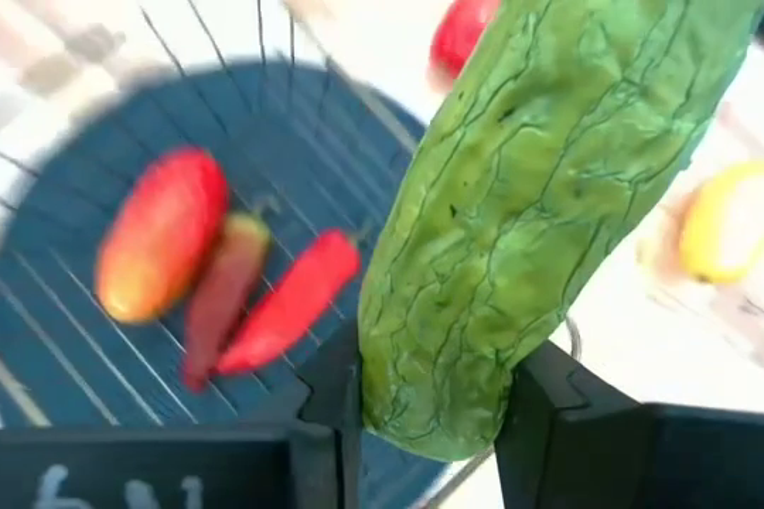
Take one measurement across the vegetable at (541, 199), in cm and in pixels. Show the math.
Physical size: about 3.5 cm
Opposite edges: (426, 132), (617, 244)
Size in pixels = sqrt((617 - 426)^2 + (244 - 132)^2) = 221 px
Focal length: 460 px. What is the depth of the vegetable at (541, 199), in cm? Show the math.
Depth = focal length * physical size / size in pixels = 460 * 3.5 / 221 = 7.3 cm
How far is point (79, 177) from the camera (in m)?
0.348
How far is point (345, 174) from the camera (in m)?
0.360
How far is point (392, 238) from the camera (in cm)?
8.0
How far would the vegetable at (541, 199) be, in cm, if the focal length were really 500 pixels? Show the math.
Depth = focal length * physical size / size in pixels = 500 * 3.5 / 221 = 7.9 cm
